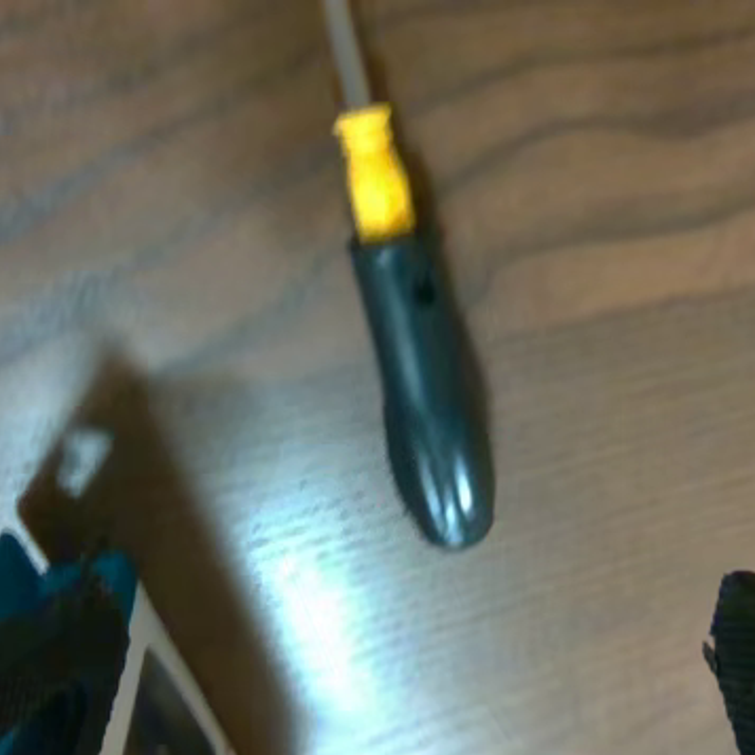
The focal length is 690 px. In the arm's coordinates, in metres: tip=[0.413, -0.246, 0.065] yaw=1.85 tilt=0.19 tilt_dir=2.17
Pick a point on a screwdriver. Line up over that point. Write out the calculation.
Screwdriver: pixel (426, 360)
Going straight down, the gripper lands at: (357, 415)
Offset right in the picture: about 0.013 m
Offset up in the picture: about 0.019 m
Picture right, in the arm's axes = (cos(yaw), sin(yaw)) = (cos(1.85), sin(1.85)) = (-0.276, 0.961)
Picture up, in the arm's axes = (-sin(yaw), cos(yaw)) = (-0.961, -0.276)
Move = offset right * picture right + offset up * picture up = 0.013 * (-0.276, 0.961) + 0.019 * (-0.961, -0.276) = (-0.022, 0.007) m
Goal = tip + move = (0.413, -0.246) + (-0.022, 0.007) = (0.391, -0.239) m
Distance to move = sqrt((-0.022)^2 + 0.007^2) = 0.023 m
Already lined up (within 0.02 m)? 0.023 >= 0.02, so no
